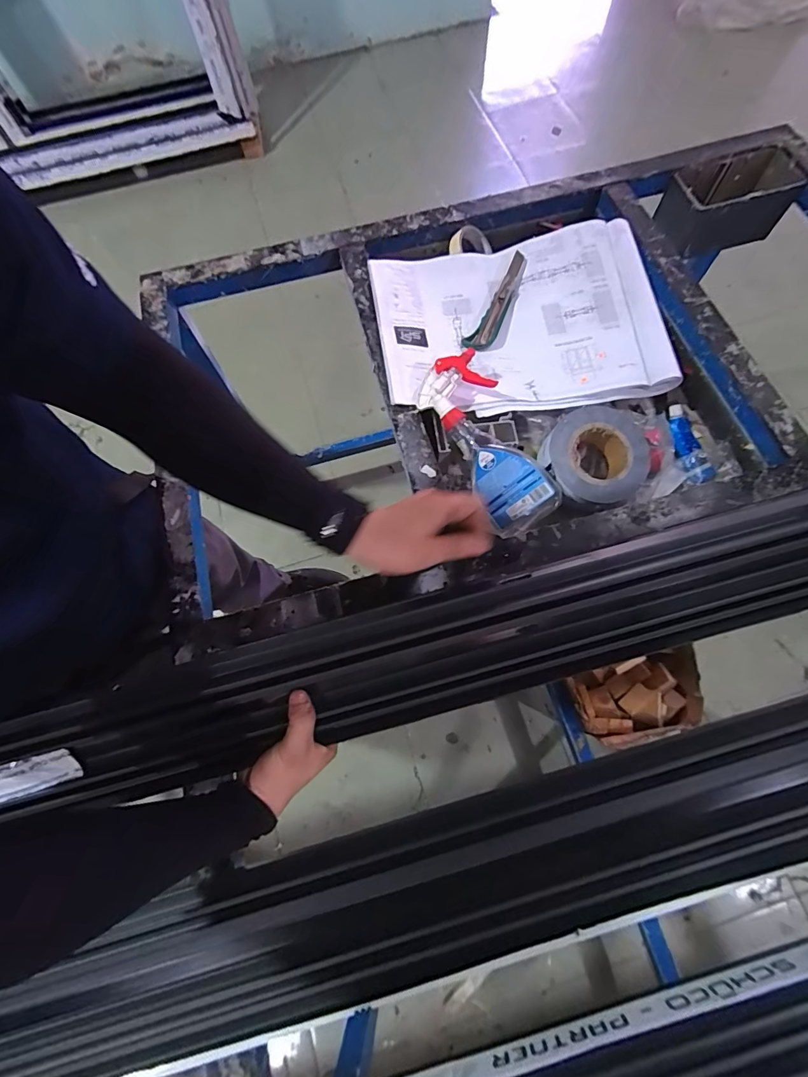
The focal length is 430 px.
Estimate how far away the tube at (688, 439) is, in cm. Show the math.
Opposite edges: (668, 406), (707, 481)
True size across the line of sight ≈ 13.1 cm
Size in pixels = √((707 − 668)² + (481 − 406)²) = 85 px
Distance from the camera = focal length × true size ÷ size in pixels = 430 × 13.1 ÷ 85 = 66.3 cm
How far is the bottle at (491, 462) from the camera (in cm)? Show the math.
Opposite edges: (437, 359), (538, 523)
True size across the line of sight ≈ 27.2 cm
Size in pixels = √((538 − 437)² + (523 − 359)²) = 193 px
Distance from the camera = focal length × true size ÷ size in pixels = 430 × 27.2 ÷ 193 = 60.6 cm
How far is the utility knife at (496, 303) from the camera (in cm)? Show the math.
Opposite edges: (525, 257), (469, 349)
True size across the line of sight ≈ 17.4 cm
Size in pixels = √((525 − 469)² + (349 − 257)²) = 108 px
Distance from the camera = focal length × true size ÷ size in pixels = 430 × 17.4 ÷ 108 = 69.3 cm
